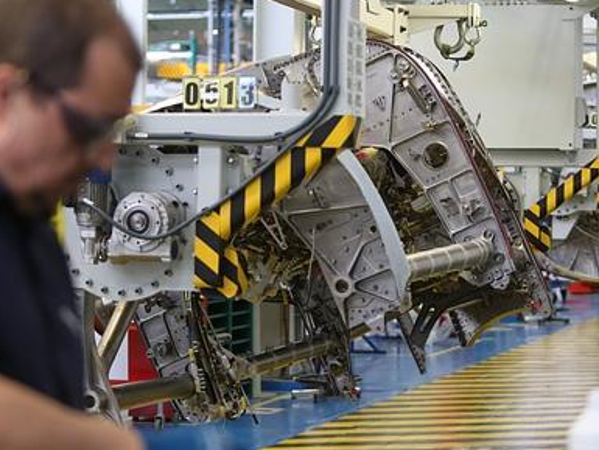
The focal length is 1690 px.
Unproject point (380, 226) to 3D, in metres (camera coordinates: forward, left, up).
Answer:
(8.24, -0.40, -0.01)

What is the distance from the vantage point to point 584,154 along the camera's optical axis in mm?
12063

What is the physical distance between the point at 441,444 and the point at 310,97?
2185mm

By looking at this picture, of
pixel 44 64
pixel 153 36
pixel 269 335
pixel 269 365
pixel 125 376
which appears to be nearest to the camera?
pixel 44 64

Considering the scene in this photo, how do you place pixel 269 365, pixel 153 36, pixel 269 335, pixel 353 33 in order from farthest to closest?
pixel 153 36 > pixel 269 335 > pixel 269 365 > pixel 353 33

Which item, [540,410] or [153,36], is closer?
[540,410]

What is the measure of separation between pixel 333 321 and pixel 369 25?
1.98 m

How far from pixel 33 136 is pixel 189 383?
21.5 feet

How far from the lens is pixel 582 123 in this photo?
12030 mm

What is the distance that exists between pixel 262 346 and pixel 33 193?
423 inches

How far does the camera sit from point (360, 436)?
10.2 meters

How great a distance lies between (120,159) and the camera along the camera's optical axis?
753 centimetres

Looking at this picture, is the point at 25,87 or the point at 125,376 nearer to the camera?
the point at 25,87

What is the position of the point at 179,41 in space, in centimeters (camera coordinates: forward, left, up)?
(2942, 208, 319)

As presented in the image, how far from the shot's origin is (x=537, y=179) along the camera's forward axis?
11960 mm

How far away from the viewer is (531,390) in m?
12.8

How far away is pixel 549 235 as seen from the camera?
39.0 feet

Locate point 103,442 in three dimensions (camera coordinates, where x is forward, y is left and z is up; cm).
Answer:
(198, 23, -25)

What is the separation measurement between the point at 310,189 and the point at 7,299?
6.36 metres

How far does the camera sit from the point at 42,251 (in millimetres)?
2278

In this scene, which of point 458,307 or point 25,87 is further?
point 458,307

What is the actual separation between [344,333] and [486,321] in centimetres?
144

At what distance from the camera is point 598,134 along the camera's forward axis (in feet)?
40.1
